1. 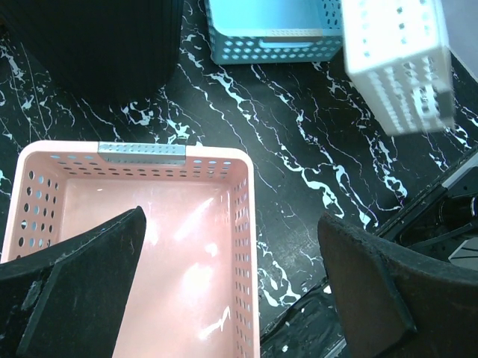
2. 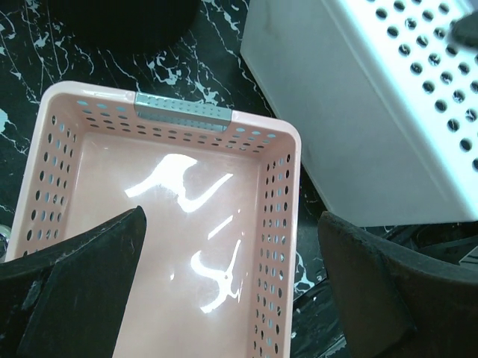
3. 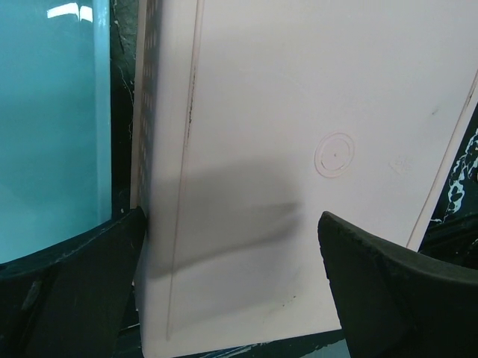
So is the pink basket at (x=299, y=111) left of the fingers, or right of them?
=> right
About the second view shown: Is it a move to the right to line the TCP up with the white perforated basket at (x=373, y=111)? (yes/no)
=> yes
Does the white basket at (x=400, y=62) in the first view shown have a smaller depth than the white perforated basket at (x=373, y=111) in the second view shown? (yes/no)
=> no
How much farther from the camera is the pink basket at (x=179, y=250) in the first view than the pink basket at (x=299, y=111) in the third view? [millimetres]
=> 200 millimeters
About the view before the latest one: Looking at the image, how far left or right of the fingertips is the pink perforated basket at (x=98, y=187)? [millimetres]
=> 136 millimeters left
